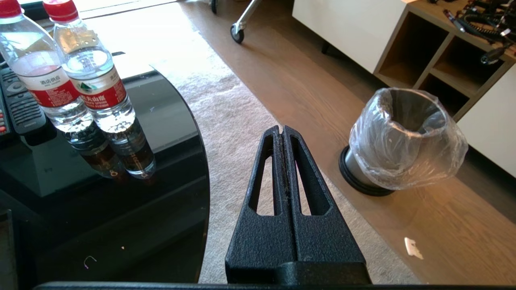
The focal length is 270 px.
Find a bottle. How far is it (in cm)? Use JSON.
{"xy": [27, 45], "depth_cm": 32.2}
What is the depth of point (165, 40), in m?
1.425
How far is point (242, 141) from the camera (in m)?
1.026
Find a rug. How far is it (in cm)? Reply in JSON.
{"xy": [234, 118], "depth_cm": 109.7}
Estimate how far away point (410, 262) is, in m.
0.786
